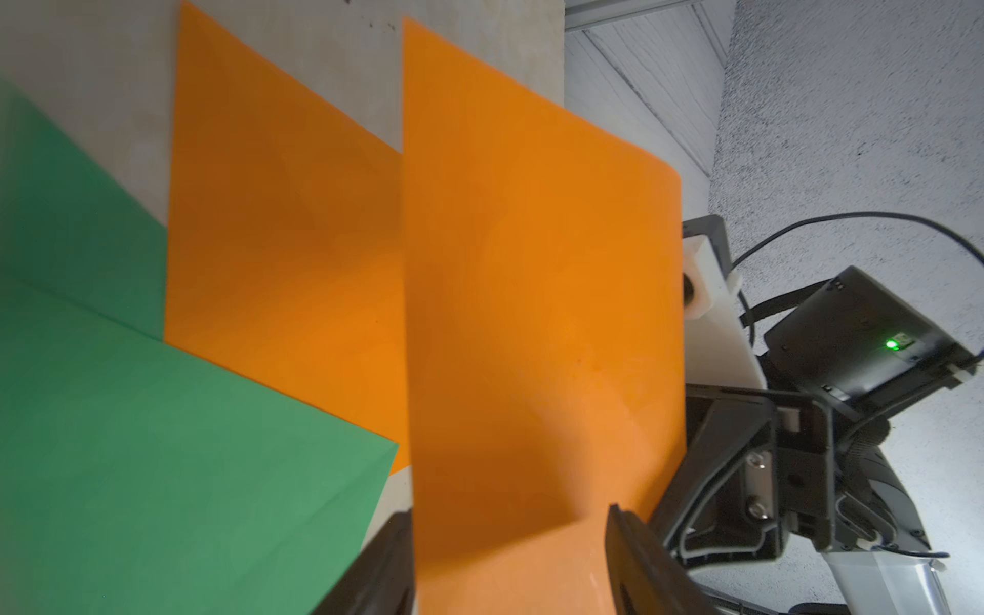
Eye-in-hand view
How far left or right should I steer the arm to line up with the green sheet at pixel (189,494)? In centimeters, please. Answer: Left: 11.2 cm
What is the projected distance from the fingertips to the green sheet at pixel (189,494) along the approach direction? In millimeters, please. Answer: Around 21 mm
